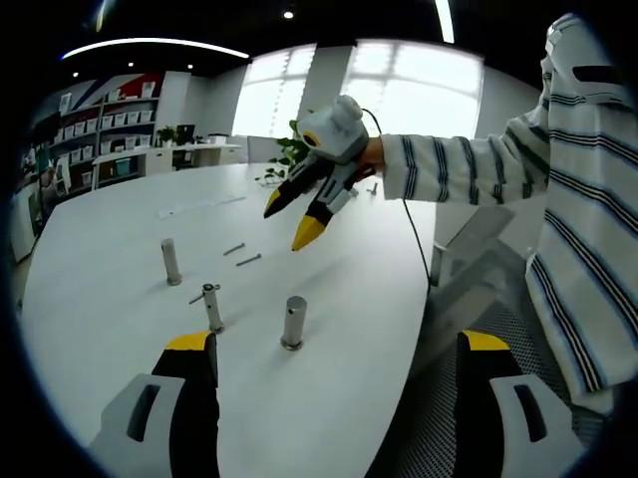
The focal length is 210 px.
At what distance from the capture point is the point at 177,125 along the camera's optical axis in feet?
7.916

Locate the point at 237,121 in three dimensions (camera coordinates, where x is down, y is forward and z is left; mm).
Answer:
(-2527, 3496, 1966)

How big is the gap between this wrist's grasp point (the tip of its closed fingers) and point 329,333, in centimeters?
13.9

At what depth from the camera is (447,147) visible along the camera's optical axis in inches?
9.85

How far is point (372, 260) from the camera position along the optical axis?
1.443 ft

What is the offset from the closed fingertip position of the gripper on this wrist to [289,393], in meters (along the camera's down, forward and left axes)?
(0.084, 0.046, 0.045)

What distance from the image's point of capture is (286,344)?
212mm

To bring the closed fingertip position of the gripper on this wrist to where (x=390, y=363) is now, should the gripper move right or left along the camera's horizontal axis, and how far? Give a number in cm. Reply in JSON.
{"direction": "right", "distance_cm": 6.4}

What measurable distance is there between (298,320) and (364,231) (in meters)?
0.417

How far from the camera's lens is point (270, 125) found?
10.326 feet

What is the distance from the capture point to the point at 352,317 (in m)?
0.279

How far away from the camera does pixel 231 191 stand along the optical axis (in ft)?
2.159

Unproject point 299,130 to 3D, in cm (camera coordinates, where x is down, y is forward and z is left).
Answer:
(-14.6, 24.2, 4.3)

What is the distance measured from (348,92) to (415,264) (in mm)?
2831

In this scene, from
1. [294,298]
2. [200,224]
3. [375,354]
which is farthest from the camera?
[200,224]

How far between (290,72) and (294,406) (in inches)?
158.29

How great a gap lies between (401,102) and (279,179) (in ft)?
7.019

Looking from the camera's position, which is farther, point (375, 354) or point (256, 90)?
point (256, 90)

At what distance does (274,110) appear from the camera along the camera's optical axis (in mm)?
3014

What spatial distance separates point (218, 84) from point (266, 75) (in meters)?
1.827

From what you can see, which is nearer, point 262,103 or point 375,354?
point 375,354

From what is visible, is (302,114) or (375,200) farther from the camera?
(302,114)

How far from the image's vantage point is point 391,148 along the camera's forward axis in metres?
0.255

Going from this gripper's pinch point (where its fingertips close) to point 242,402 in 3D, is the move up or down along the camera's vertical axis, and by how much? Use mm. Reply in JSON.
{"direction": "down", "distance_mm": 85}

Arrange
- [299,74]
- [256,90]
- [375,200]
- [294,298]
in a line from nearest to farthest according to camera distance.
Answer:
[294,298] → [375,200] → [299,74] → [256,90]

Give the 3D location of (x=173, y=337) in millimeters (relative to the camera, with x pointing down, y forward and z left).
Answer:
(104, 170, 179)

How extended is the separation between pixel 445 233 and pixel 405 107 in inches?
64.35
